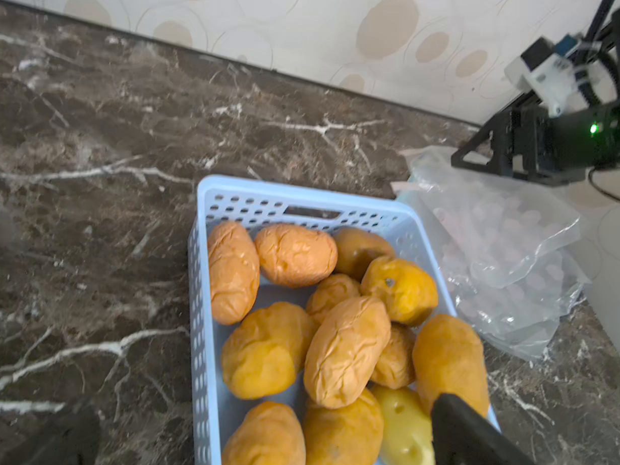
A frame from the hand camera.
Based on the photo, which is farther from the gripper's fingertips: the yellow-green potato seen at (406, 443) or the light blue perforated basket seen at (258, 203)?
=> the yellow-green potato
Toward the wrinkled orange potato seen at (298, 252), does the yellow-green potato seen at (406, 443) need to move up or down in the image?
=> up
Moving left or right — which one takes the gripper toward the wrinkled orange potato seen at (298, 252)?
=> right
